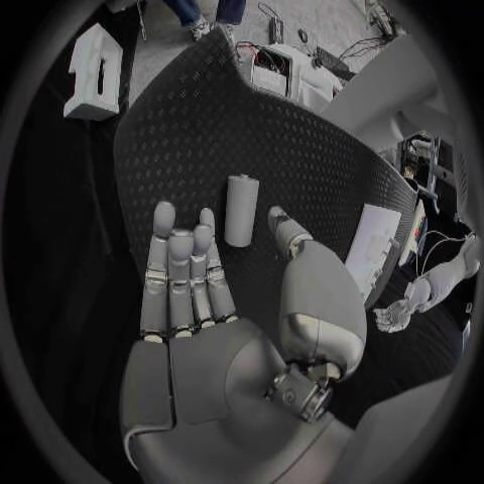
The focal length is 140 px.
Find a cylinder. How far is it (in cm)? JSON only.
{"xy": [242, 191], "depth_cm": 12.6}
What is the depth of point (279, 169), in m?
0.15
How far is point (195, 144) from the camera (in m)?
0.12
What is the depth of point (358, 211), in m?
0.22
